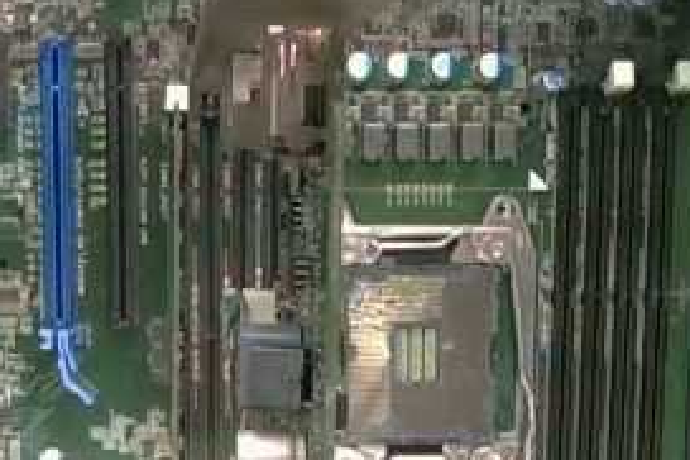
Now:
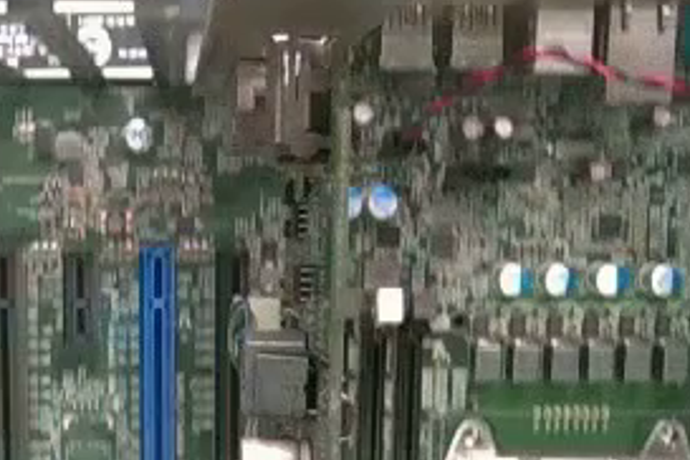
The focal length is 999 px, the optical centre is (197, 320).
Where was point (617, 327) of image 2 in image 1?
[457, 113]
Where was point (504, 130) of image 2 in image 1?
out of view
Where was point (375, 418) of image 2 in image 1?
[246, 193]
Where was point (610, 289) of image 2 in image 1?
[445, 73]
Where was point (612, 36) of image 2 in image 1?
out of view
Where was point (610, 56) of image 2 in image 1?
out of view
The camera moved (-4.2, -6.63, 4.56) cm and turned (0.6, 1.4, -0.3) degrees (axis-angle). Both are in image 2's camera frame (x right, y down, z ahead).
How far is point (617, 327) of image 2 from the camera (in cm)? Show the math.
In image 1: (457, 113)
Lens distortion: small
Without the rotation = (457, 113) rotated by (-0.6, -1.4, 0.3) degrees = (432, 126)
Disparity in y = 126 - 327 = -201 px
Pixels from centre = 126 - 320 = -194 px
Depth = (focal length * move down - pixels from centre * move ahead) / disparity = (999 * (-6.63) - (-194) * 4.56) / (-201) = (-6623.37 - (-884.64)) / (-201) = -5738.73 / (-201) = 28.6 cm
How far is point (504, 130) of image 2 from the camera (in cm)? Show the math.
In image 1: out of view, so can't triangulate
Depth by eye: about 27.6 cm
